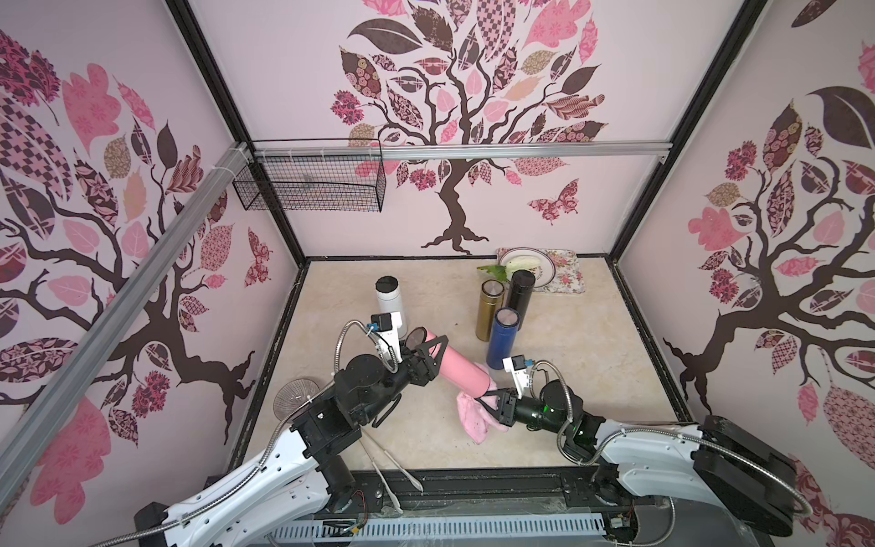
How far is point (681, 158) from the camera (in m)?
0.94
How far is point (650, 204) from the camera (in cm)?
107.1
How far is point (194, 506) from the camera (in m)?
0.42
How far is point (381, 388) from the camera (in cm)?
49.7
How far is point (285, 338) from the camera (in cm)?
101.5
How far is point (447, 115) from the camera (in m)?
0.89
